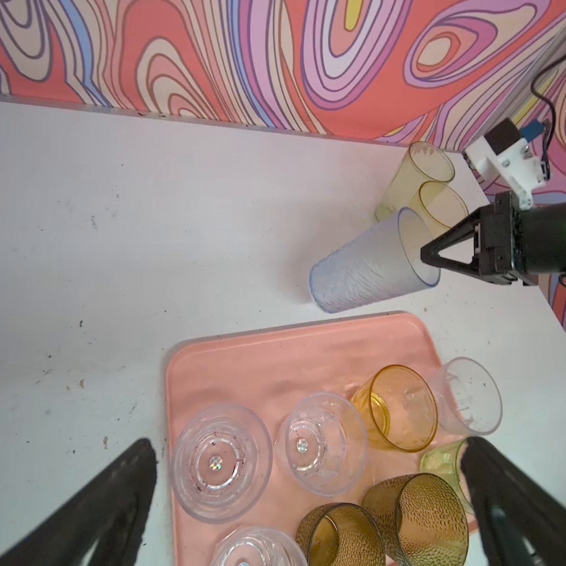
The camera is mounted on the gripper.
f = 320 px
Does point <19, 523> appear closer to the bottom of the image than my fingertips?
yes

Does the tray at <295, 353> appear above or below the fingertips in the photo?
above

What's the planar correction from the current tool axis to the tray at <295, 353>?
left: 2 cm, down: 19 cm

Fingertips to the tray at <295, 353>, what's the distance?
33 cm

